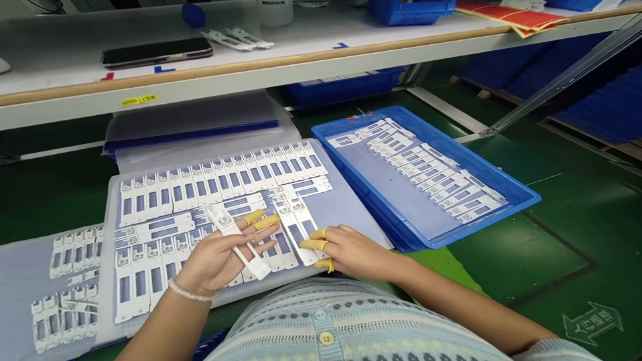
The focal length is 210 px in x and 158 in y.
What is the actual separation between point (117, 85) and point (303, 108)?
36.17 inches

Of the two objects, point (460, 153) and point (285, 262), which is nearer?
point (285, 262)

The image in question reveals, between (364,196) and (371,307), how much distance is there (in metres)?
0.408

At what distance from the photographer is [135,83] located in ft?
0.895

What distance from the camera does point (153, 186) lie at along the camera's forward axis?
425 mm

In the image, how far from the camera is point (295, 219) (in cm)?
34.5

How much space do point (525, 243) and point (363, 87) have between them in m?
1.741

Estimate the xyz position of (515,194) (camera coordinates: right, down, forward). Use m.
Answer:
(0.530, 0.050, 0.652)

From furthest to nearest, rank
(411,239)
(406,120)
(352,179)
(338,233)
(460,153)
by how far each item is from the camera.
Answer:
(406,120), (460,153), (352,179), (411,239), (338,233)

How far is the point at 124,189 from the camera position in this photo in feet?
1.361

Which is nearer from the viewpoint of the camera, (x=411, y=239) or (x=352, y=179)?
(x=411, y=239)

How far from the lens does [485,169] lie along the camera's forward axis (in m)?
0.685

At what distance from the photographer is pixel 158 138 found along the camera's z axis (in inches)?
22.15

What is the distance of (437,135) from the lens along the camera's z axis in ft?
2.490

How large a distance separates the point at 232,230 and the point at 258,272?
8.0 centimetres

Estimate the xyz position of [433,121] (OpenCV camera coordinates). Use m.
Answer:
(0.572, -0.407, 1.167)

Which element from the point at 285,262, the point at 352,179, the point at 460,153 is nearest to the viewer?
the point at 285,262

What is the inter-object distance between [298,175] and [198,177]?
0.231 m

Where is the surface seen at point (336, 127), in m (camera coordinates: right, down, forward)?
(0.051, -0.252, 0.764)

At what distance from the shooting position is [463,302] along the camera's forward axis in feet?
0.910

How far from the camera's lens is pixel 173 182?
436 millimetres

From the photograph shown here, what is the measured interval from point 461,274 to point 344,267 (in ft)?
4.328

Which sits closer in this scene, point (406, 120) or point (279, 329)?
point (279, 329)
